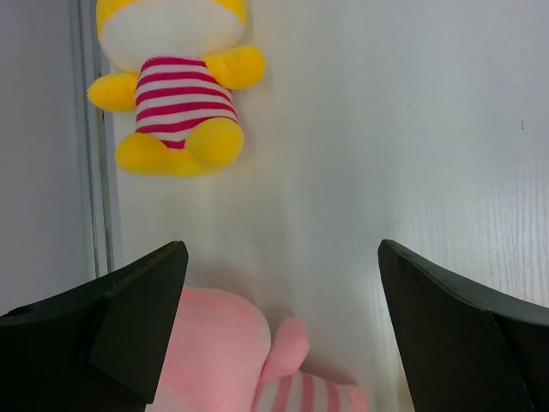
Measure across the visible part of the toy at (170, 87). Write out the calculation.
True span ≈ 12.0 cm
Opposite edges: (90, 87), (246, 87)
Apparent span = 246 − 90 = 156 px
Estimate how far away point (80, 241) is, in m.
0.359
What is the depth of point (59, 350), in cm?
6.7
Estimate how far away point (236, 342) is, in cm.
22.3
